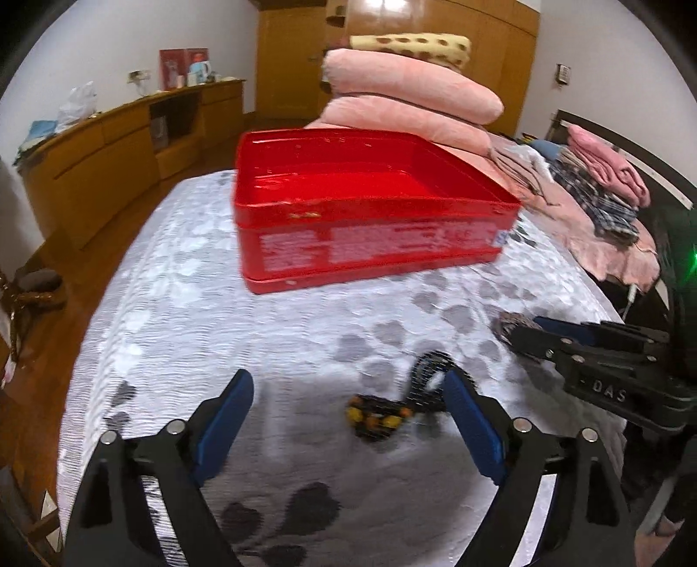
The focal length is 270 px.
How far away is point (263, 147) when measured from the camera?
0.29 metres

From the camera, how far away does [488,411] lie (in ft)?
0.25

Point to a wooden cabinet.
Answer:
(109,166)

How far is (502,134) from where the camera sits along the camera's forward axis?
238.1 centimetres

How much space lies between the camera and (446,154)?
288 mm

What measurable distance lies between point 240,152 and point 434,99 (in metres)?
0.80

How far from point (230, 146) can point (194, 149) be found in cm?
44.9

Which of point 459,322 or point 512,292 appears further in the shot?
point 512,292

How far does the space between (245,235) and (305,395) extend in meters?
0.10

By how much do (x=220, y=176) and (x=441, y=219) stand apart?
308mm

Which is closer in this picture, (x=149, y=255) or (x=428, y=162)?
(x=149, y=255)

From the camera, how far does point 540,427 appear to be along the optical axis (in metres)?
0.12

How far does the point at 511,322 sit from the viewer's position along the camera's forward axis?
0.18 meters

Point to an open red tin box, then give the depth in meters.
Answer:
(370, 244), 0.178 meters

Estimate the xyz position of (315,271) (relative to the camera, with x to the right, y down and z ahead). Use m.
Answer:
(-0.023, -0.018, 0.179)

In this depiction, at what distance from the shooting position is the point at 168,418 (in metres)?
0.11

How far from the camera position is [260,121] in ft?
9.17

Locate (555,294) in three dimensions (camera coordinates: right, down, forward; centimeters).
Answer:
(21.7, -0.3, 22.0)

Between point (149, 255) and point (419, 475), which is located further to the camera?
point (149, 255)
